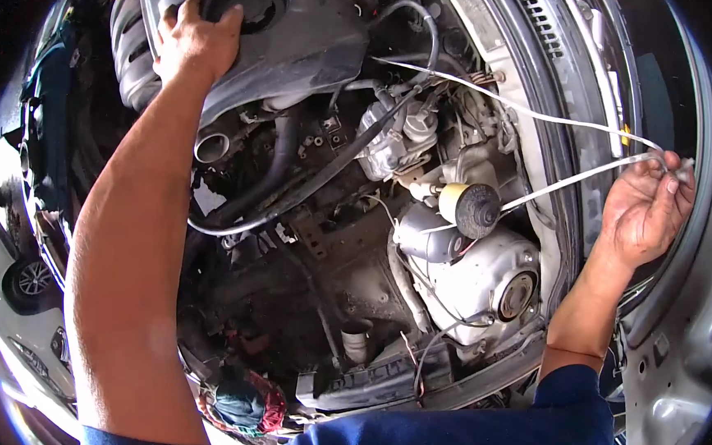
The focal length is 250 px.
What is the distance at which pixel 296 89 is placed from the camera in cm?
31.0

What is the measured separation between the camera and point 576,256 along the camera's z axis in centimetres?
21.5

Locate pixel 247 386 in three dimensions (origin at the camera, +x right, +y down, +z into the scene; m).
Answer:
(-0.202, 0.293, 0.358)

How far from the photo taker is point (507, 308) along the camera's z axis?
325 millimetres

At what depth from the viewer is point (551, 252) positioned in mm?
306

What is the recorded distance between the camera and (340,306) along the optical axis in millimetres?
497

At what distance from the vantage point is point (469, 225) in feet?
0.748

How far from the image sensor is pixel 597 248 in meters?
0.178

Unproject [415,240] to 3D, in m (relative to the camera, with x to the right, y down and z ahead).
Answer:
(0.080, 0.024, 0.337)

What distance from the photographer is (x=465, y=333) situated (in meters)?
0.342

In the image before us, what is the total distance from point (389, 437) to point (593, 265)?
0.324 m

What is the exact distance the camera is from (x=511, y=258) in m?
0.321

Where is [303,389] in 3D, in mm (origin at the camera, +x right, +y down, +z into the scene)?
(-95, 291, 366)

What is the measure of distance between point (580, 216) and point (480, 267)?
167 millimetres
